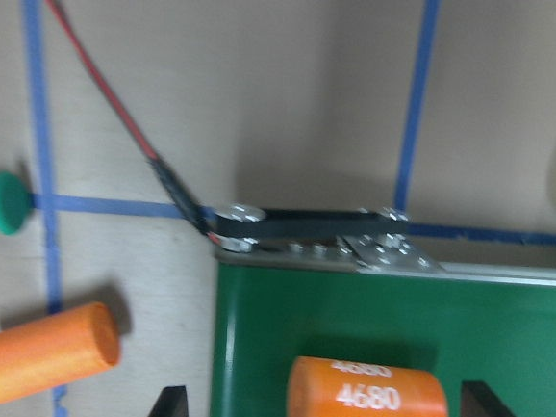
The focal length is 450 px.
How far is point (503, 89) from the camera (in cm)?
30.7
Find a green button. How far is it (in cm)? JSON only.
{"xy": [8, 206], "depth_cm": 26.4}
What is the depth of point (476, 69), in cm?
30.1
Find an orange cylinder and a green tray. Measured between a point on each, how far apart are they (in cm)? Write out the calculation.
Orange cylinder: pixel (343, 403), depth ≈ 24.1 cm
Green tray: pixel (518, 337), depth ≈ 28.6 cm
Difference in the image plane ≈ 12.1 cm
Depth difference = 28.6 − 24.1 = 4.5 cm
Total distance = √(difference in the image plane² + depth difference²) = √(12.1² + 4.5²) = 12.9 cm
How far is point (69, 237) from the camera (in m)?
0.30
